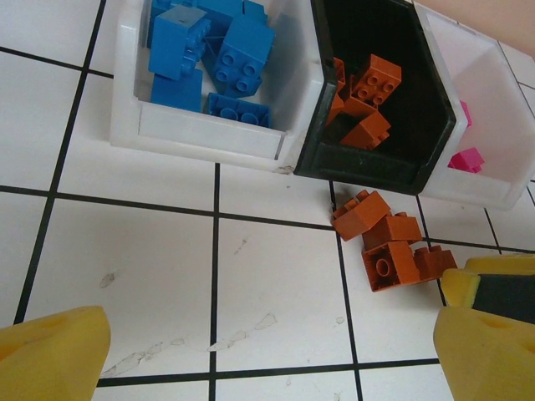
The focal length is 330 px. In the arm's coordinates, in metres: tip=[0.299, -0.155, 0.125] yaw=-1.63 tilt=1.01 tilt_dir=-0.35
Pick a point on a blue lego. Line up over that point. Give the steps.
Blue lego: pixel (227, 108)
Where the gripper would land: (184, 348)
Gap right in the picture: about 0.008 m
Gap up in the picture: about 0.164 m
Picture right, in the arm's axes = (cos(yaw), sin(yaw)) = (cos(-1.63), sin(-1.63)) = (-0.059, -0.998)
Picture up, in the arm's axes = (-sin(yaw), cos(yaw)) = (0.998, -0.059)
Move = gap right * picture right + gap up * picture up = 0.008 * (-0.059, -0.998) + 0.164 * (0.998, -0.059) = (0.163, -0.018) m
Target = tip + move = (0.299, -0.155) + (0.163, -0.018) = (0.462, -0.173) m
Length of the move = sqrt(0.163^2 + (-0.018)^2) = 0.164 m
Lined up to begin with (within 0.02 m)? 0.164 >= 0.02, so no
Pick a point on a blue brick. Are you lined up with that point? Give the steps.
Blue brick: pixel (180, 28)
Where the gripper would land: (184, 348)
Gap right in the picture: about -0.038 m
Gap up in the picture: about 0.161 m
Picture right, in the arm's axes = (cos(yaw), sin(yaw)) = (cos(-1.63), sin(-1.63)) = (-0.059, -0.998)
Picture up, in the arm's axes = (-sin(yaw), cos(yaw)) = (0.998, -0.059)
Move = gap right * picture right + gap up * picture up = -0.038 * (-0.059, -0.998) + 0.161 * (0.998, -0.059) = (0.163, 0.028) m
Target = tip + move = (0.299, -0.155) + (0.163, 0.028) = (0.462, -0.127) m
Length of the move = sqrt(0.163^2 + 0.028^2) = 0.165 m
Lined up (within 0.02 m)? 0.165 >= 0.02, so no
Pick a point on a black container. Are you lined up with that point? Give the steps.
Black container: pixel (355, 29)
Where the gripper would land: (184, 348)
Gap right in the picture: about 0.122 m
Gap up in the picture: about 0.286 m
Picture right, in the arm's axes = (cos(yaw), sin(yaw)) = (cos(-1.63), sin(-1.63)) = (-0.059, -0.998)
Picture up, in the arm's axes = (-sin(yaw), cos(yaw)) = (0.998, -0.059)
Move = gap right * picture right + gap up * picture up = 0.122 * (-0.059, -0.998) + 0.286 * (0.998, -0.059) = (0.278, -0.139) m
Target = tip + move = (0.299, -0.155) + (0.278, -0.139) = (0.577, -0.294) m
Length of the move = sqrt(0.278^2 + (-0.139)^2) = 0.311 m
Lined up (within 0.02 m)? 0.311 >= 0.02, so no
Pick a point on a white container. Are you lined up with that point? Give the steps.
White container: pixel (502, 131)
Where the gripper would land: (184, 348)
Gap right in the picture: about 0.282 m
Gap up in the picture: about 0.204 m
Picture right, in the arm's axes = (cos(yaw), sin(yaw)) = (cos(-1.63), sin(-1.63)) = (-0.059, -0.998)
Picture up, in the arm's axes = (-sin(yaw), cos(yaw)) = (0.998, -0.059)
Move = gap right * picture right + gap up * picture up = 0.282 * (-0.059, -0.998) + 0.204 * (0.998, -0.059) = (0.187, -0.293) m
Target = tip + move = (0.299, -0.155) + (0.187, -0.293) = (0.486, -0.448) m
Length of the move = sqrt(0.187^2 + (-0.293)^2) = 0.348 m
Lined up (within 0.02 m)? 0.348 >= 0.02, so no
